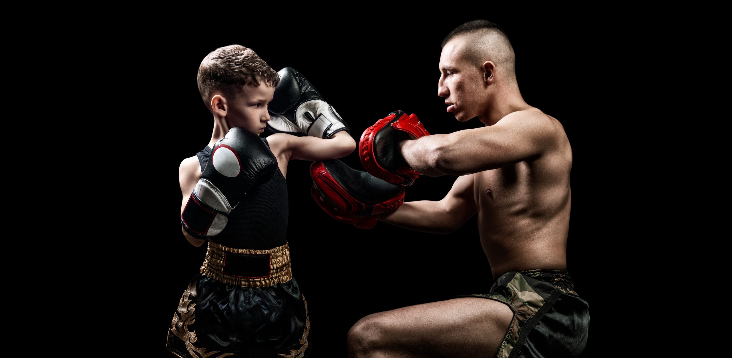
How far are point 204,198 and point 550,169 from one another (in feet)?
5.27

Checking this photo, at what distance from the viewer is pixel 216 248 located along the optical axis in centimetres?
307

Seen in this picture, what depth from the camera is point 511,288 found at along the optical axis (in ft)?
9.82

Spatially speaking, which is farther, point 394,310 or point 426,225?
point 426,225

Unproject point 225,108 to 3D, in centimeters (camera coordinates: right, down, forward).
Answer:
(-66, -33, 303)

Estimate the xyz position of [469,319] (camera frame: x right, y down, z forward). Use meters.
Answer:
(0.46, 0.62, 2.86)

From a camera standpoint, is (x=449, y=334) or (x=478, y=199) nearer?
(x=449, y=334)

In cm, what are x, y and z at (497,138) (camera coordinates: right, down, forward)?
(58, -18, 287)

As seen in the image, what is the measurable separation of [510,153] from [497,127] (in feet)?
0.43

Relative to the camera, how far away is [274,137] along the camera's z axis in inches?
125

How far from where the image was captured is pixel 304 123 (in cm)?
325

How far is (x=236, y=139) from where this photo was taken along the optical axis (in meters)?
2.88

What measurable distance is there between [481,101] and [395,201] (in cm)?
71

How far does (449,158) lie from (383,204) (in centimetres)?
70

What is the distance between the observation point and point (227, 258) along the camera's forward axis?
3041 mm

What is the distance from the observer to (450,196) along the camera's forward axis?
12.1ft

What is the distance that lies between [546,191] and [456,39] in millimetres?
881

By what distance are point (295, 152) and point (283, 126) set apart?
0.17m

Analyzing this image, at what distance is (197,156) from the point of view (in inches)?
122

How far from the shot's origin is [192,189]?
3037 mm

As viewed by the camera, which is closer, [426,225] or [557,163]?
[557,163]
